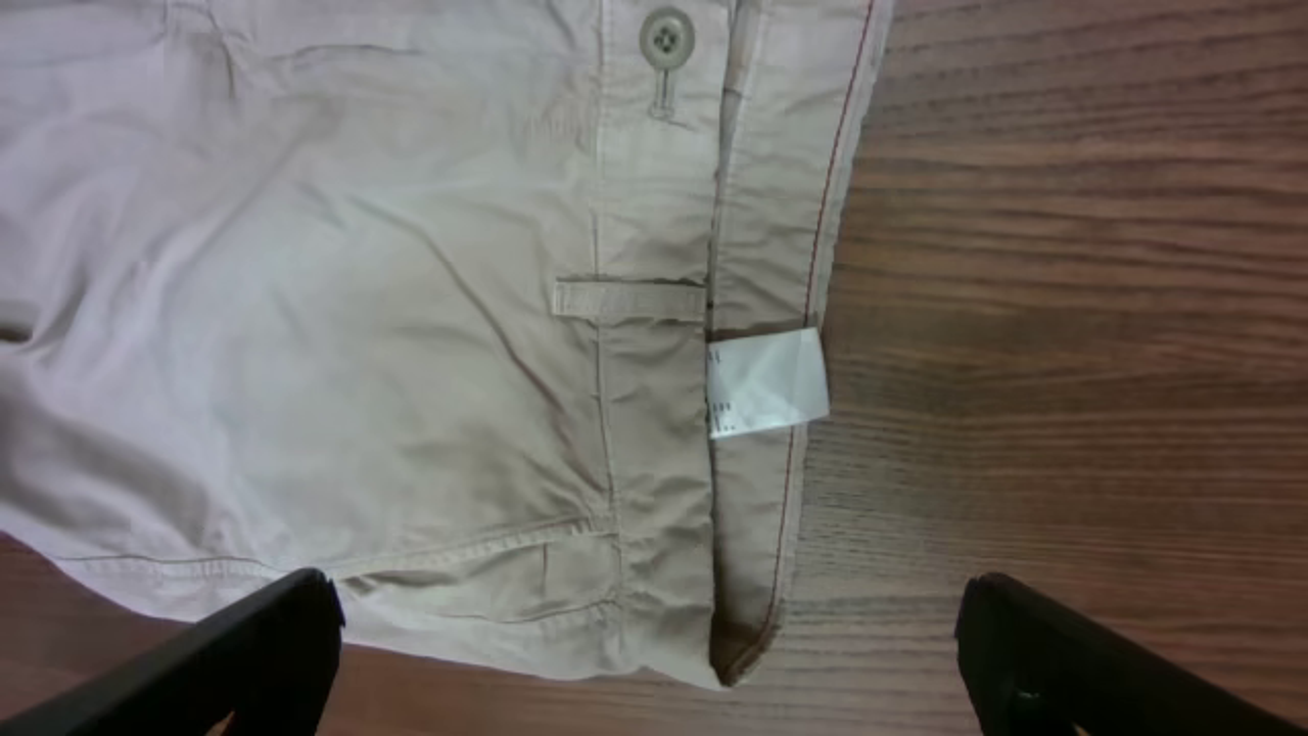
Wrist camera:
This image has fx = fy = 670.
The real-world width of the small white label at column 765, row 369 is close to 0.043 metres.
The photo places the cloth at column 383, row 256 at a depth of 0.267 metres.
